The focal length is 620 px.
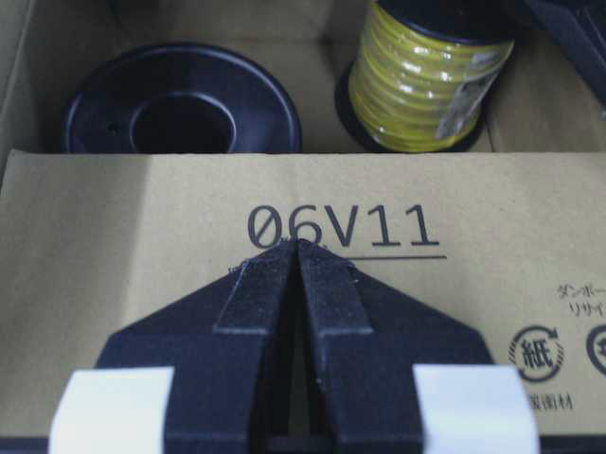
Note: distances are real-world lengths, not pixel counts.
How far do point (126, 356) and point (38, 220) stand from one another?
0.312ft

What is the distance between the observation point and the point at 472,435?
7.7 cm

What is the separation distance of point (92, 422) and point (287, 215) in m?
0.10

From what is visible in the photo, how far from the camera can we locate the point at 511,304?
16.6 centimetres

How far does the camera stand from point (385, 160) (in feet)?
0.61

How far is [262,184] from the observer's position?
7.09 inches

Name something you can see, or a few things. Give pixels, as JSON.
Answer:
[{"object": "black spool", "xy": [181, 100]}]

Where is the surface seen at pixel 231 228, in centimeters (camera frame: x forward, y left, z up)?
(17.2, 1.9, 0.2)

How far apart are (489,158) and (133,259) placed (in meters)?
0.11

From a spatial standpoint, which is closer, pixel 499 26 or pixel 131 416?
pixel 131 416

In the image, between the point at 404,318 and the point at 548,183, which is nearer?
the point at 404,318

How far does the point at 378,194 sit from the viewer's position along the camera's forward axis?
0.18 metres

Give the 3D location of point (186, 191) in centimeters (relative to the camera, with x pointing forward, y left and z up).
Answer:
(17.7, 3.2, 1.3)

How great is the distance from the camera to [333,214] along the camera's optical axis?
0.18m

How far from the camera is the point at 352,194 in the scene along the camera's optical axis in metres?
0.18

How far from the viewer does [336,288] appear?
11.9cm

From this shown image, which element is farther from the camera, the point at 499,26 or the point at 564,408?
the point at 499,26
